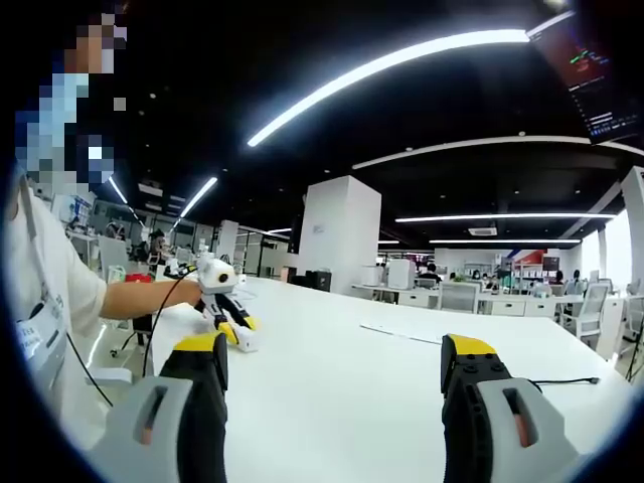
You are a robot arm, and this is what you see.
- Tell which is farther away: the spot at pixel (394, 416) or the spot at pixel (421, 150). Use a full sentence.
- For the spot at pixel (394, 416) versus the spot at pixel (421, 150), the deeper object is the spot at pixel (421, 150).
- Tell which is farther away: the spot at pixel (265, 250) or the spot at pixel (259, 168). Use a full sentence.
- For the spot at pixel (265, 250) versus the spot at pixel (259, 168), the deeper object is the spot at pixel (265, 250).
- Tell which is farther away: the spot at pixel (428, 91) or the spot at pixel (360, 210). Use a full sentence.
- For the spot at pixel (428, 91) versus the spot at pixel (360, 210), the deeper object is the spot at pixel (360, 210).
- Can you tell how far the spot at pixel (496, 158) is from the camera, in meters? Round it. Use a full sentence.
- From where the picture was taken, the spot at pixel (496, 158) is about 2.4 metres away.
